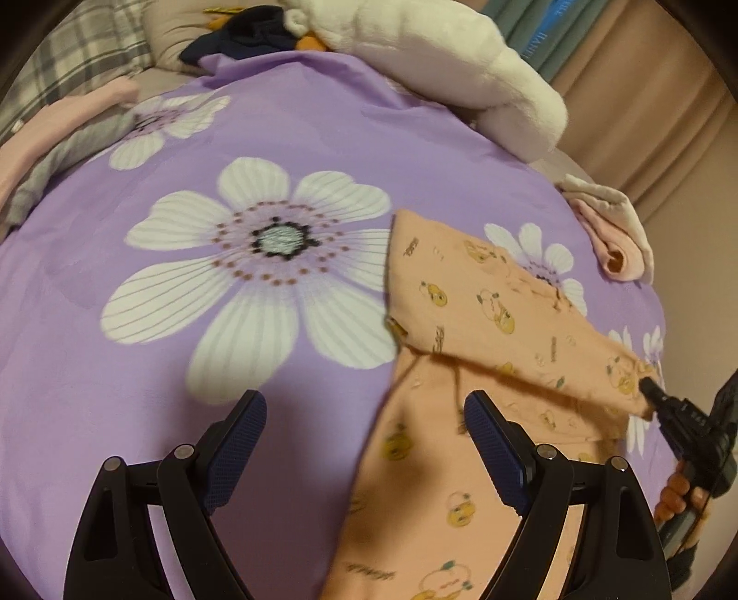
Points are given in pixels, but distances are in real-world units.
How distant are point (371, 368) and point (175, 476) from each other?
0.418 feet

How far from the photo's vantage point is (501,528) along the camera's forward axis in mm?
135

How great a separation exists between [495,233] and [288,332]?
0.300 metres

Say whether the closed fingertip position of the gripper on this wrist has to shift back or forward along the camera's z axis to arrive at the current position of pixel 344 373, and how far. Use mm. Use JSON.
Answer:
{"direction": "forward", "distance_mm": 30}

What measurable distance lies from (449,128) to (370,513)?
46.3cm

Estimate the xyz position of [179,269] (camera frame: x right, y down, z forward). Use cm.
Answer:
(-11.9, -3.0, 14.9)

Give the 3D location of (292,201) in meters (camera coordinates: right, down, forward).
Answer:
(-0.064, -0.097, 0.219)

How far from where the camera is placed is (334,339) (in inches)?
6.67

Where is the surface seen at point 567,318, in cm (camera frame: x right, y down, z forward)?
(26.2, 0.2, 30.8)

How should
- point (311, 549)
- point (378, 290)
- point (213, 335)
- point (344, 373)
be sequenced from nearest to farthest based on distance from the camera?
point (311, 549) → point (213, 335) → point (344, 373) → point (378, 290)

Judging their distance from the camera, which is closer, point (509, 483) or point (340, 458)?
point (509, 483)

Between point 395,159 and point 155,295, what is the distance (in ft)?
1.015

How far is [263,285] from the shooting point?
0.555 ft

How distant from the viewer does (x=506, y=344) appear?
22.6 cm

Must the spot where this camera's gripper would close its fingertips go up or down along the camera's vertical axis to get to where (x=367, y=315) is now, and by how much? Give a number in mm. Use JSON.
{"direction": "up", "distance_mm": 35}

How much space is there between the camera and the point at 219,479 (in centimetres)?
6.5

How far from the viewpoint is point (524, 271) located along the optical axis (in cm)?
31.4

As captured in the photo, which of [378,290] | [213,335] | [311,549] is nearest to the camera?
[311,549]

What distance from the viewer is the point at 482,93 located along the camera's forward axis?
300 millimetres

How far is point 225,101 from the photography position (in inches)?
8.75

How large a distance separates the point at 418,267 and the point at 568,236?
0.379 m

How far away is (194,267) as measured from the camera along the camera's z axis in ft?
0.506

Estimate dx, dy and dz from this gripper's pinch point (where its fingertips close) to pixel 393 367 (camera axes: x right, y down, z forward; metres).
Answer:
(0.016, -0.003, 0.045)

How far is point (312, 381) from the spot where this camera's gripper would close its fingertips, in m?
0.036

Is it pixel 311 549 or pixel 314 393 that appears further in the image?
pixel 314 393

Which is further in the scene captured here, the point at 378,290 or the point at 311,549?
the point at 378,290

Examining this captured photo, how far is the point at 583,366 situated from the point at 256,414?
35.1 cm
